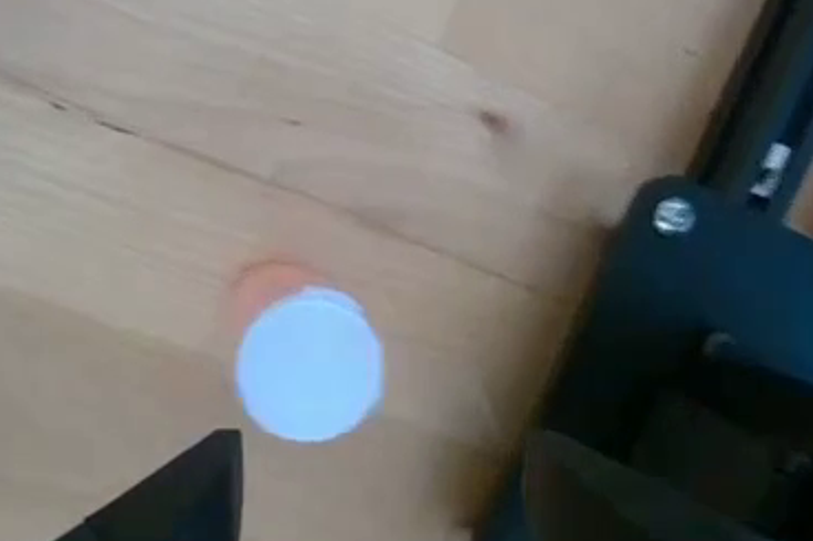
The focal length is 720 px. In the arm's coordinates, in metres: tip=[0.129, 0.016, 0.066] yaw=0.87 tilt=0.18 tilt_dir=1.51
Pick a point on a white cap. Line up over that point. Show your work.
White cap: pixel (310, 349)
Spot straight below the gripper: (370, 400)
Error right in the image ≈ -0.011 m
Error up in the image ≈ 0.010 m
Image right, in the arm's axes = (cos(yaw), sin(yaw)) = (cos(0.87), sin(0.87)) = (0.645, 0.764)
Image up, in the arm's axes = (-sin(yaw), cos(yaw)) = (-0.764, 0.645)
Move = error right × image right + error up × image up = -0.011 × (0.645, 0.764) + 0.010 × (-0.764, 0.645) = (-0.015, -0.002) m
Target = tip + move = (0.129, 0.016) + (-0.015, -0.002) = (0.114, 0.014) m
Length of the move = √((-0.015)² + (-0.002)²) = 0.015 m
Lined up before moving (within 0.02 m)? 0.015 < 0.02, so yes
